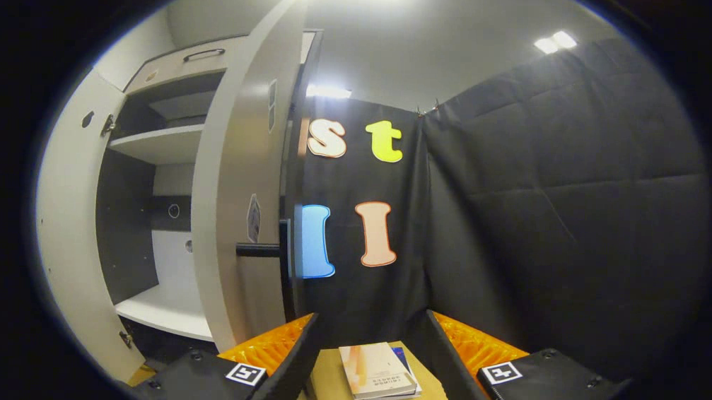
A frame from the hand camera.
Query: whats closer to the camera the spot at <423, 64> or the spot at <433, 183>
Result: The spot at <433, 183>
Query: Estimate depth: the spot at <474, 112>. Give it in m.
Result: 0.828 metres
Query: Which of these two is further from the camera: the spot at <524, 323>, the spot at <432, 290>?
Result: The spot at <432, 290>
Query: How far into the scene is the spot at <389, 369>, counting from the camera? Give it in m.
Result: 0.479 metres
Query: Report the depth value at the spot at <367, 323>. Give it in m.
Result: 0.846 metres
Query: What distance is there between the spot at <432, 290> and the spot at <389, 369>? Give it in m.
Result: 0.506 metres
